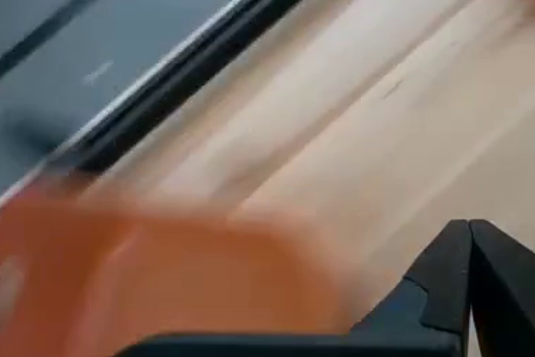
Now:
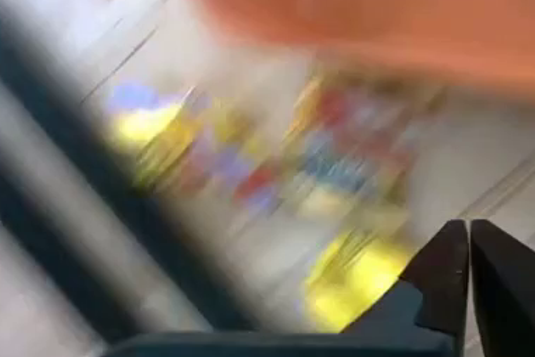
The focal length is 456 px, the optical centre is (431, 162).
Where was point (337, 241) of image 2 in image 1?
out of view
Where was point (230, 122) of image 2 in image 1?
out of view
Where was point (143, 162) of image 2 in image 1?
out of view
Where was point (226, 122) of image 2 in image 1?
out of view
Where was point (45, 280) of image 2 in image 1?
out of view
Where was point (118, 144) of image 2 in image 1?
out of view
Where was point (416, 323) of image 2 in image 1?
on the gripper
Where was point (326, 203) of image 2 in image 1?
out of view
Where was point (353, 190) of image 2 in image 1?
out of view
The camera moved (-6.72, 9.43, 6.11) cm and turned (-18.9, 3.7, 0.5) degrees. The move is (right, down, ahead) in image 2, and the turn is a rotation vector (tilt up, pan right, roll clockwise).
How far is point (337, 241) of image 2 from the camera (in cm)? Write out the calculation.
In image 1: out of view, so can't triangulate
Estimated depth ≈ 23.7 cm
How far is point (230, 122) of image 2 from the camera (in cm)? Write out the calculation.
In image 1: out of view, so can't triangulate
Estimated depth ≈ 23.9 cm
